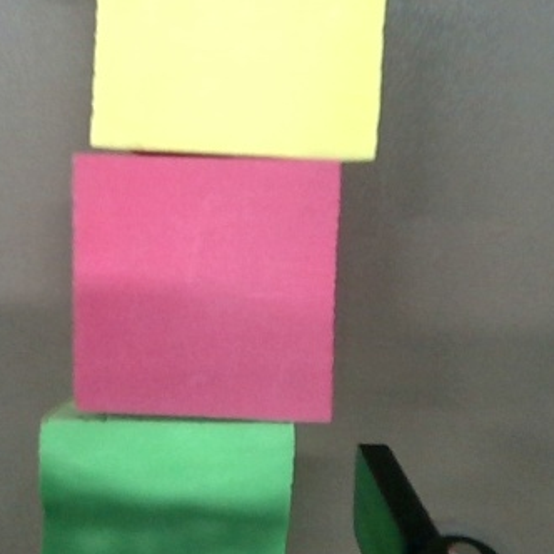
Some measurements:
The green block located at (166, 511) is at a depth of one hundred forty-two millimetres.
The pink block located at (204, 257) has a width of fifty-five millimetres.
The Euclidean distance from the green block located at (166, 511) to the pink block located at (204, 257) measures fifty-seven millimetres.
